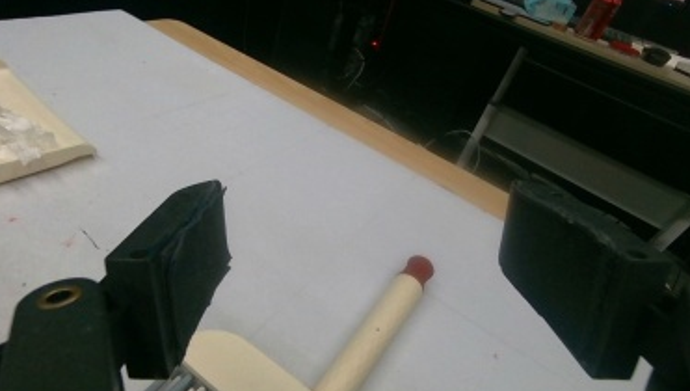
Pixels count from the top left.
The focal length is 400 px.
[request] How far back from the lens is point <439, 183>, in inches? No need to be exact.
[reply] ~19 inches.
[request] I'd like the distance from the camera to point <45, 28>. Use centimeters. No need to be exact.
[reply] ~49 centimeters.
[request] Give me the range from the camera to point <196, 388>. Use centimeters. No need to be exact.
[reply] ~20 centimeters.
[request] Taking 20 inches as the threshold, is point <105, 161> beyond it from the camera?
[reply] No.
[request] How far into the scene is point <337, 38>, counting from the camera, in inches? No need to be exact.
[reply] ~71 inches.
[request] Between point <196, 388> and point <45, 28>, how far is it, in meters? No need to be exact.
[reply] ~0.51 meters.
